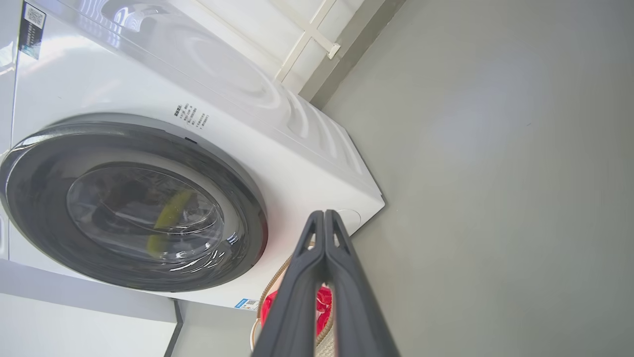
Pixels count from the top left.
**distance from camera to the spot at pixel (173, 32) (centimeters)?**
About 45 centimeters

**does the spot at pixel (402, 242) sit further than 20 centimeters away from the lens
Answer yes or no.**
Yes

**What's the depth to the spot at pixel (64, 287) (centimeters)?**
About 129 centimeters

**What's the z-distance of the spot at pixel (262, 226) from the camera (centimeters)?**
About 48 centimeters

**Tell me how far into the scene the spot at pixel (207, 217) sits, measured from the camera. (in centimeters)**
About 52 centimeters

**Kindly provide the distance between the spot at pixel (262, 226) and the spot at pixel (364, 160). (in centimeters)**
About 37 centimeters

